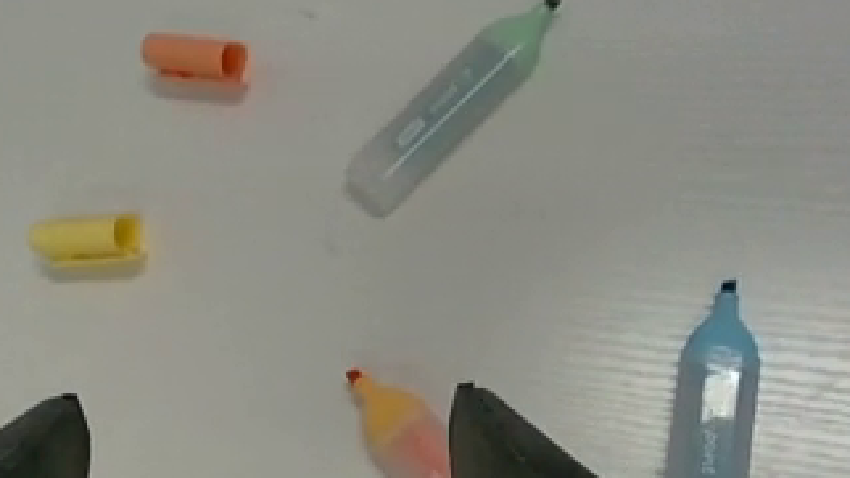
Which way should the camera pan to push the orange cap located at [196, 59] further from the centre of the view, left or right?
right
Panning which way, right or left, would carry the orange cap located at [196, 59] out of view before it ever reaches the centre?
right
